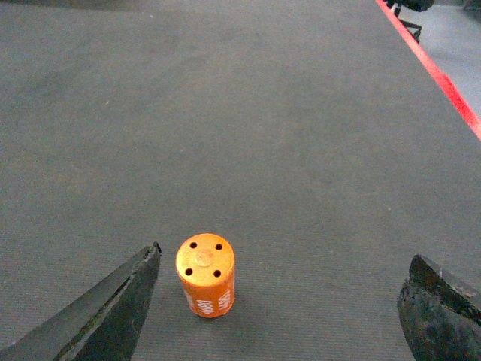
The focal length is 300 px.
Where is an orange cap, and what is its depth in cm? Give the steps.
Position in the image: (204, 274)
Edge pixels: (178, 276), (234, 276)
Size in pixels = 234 - 178 = 56 px
Physical size ≈ 4.3 cm
Depth = focal length * physical size / size in pixels = 300 * 4.3 / 56 = 23.0 cm
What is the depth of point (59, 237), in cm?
32.8
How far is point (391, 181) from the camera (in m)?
0.412
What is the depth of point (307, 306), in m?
0.289
